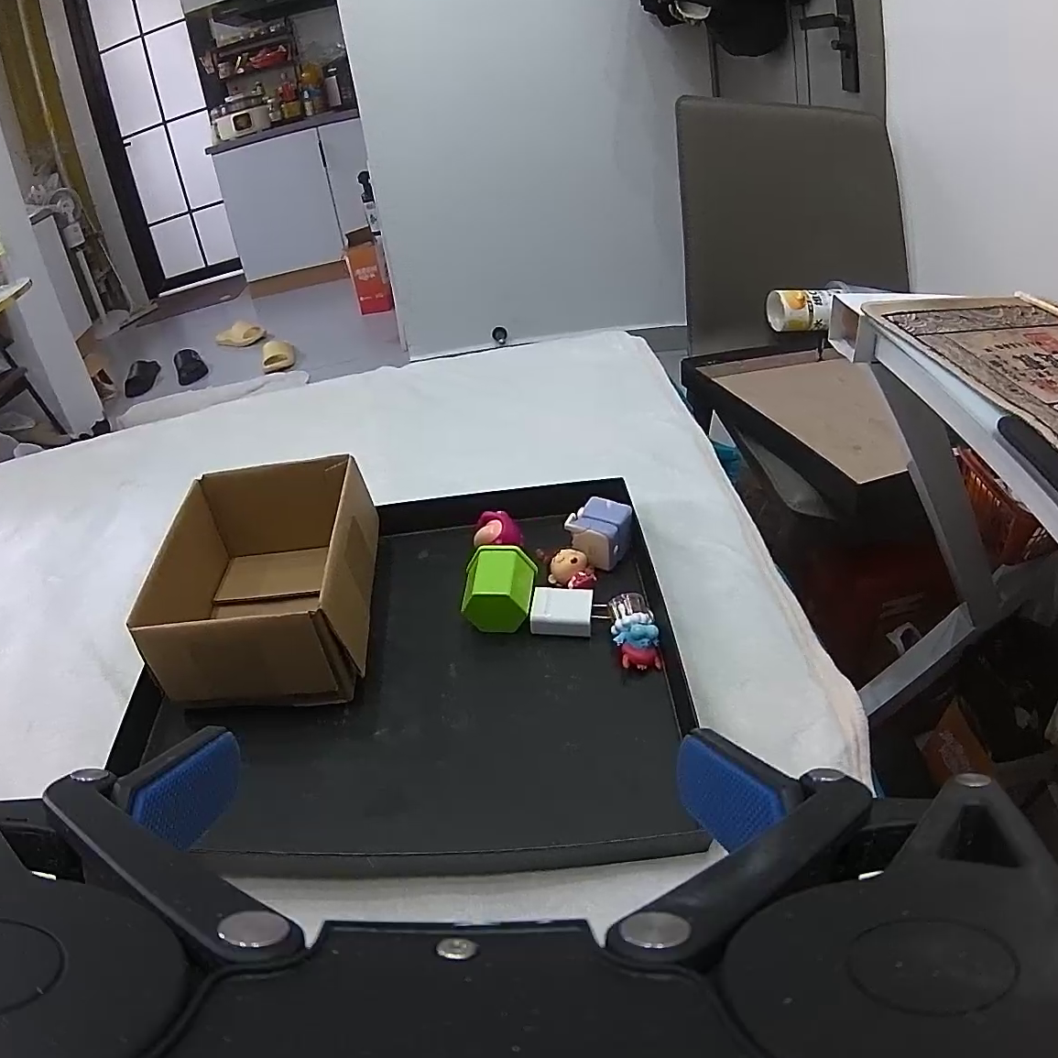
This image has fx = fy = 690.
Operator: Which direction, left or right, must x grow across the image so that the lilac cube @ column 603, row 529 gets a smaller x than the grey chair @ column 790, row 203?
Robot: right
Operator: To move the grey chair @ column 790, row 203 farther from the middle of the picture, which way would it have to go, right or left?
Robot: right
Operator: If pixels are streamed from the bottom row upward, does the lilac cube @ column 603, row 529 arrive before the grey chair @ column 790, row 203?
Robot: yes
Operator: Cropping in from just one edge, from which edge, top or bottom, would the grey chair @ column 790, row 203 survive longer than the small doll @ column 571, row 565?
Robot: bottom
